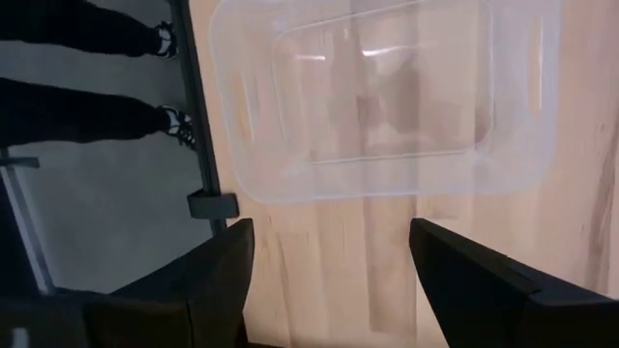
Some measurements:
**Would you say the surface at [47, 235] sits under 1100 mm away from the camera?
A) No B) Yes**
A

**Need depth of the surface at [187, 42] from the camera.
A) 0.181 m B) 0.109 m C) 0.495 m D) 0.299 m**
D

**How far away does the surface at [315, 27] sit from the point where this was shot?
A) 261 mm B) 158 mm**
A

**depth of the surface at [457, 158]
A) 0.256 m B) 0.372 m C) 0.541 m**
A

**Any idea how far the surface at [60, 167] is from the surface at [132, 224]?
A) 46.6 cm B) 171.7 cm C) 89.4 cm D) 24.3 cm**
A

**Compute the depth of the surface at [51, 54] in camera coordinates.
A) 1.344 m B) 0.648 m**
A

